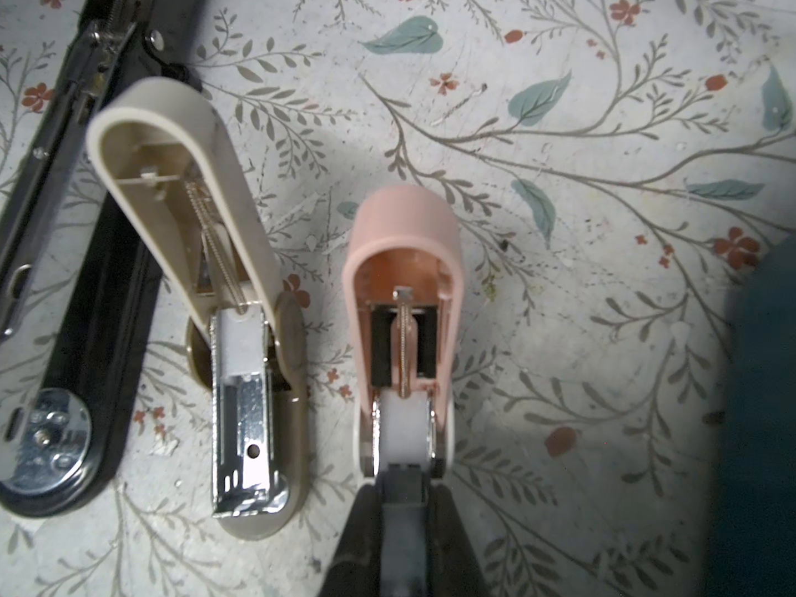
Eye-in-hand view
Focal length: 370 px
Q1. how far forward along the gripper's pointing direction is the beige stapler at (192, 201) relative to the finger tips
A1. Approx. 0.023 m.

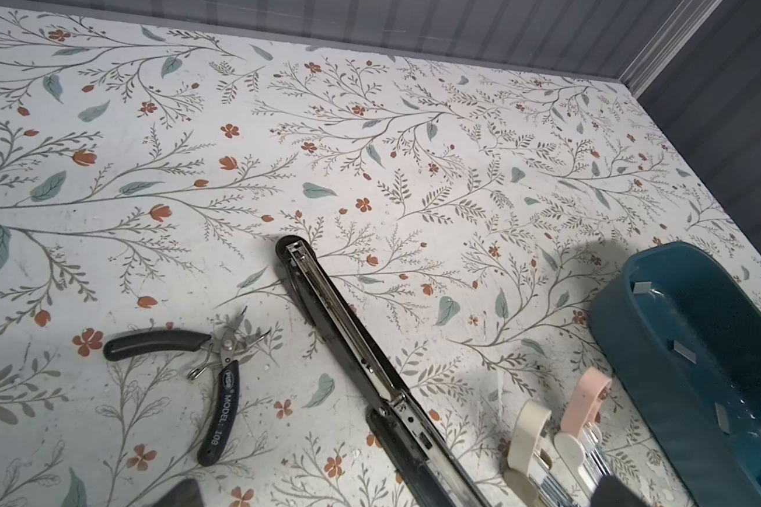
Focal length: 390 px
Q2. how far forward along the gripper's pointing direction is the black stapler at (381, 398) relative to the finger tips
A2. Approx. 0.143 m.

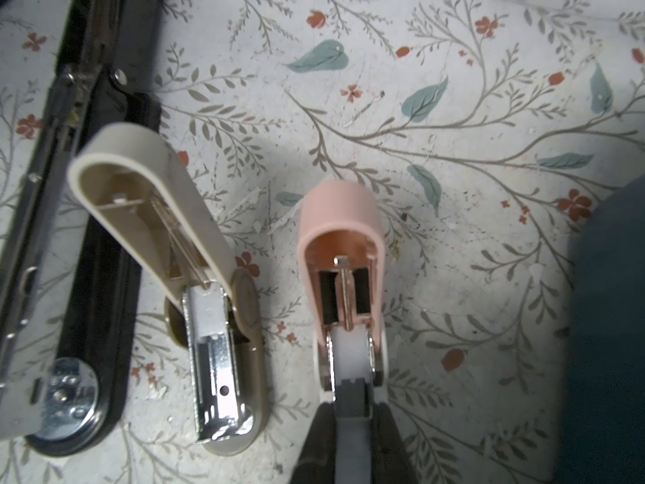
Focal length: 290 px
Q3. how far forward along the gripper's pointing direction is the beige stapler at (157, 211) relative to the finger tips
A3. Approx. 0.020 m.

